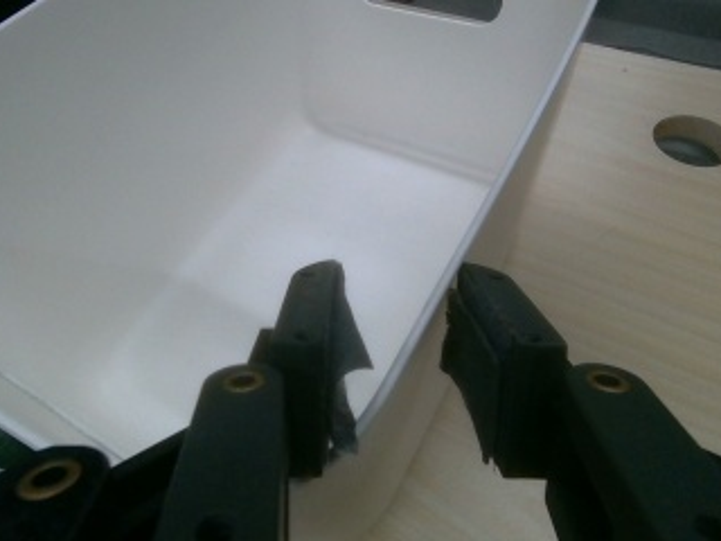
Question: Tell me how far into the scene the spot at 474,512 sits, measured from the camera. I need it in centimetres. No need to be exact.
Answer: 21 cm

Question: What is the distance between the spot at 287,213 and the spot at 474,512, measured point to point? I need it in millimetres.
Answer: 186 mm

